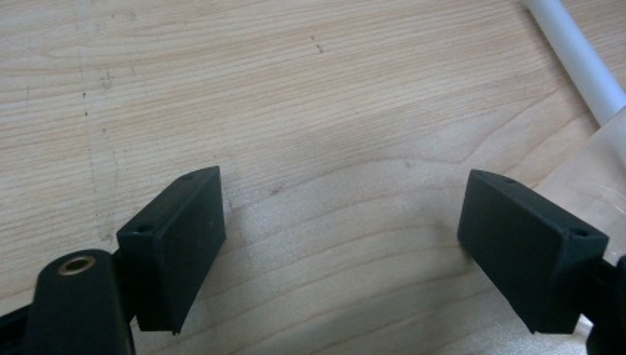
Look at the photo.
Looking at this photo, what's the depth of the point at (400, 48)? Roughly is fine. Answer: 142mm
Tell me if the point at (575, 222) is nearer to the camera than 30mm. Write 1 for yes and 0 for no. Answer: 0
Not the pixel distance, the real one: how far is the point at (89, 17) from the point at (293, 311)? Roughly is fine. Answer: 162mm
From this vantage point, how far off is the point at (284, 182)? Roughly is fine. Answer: 112mm
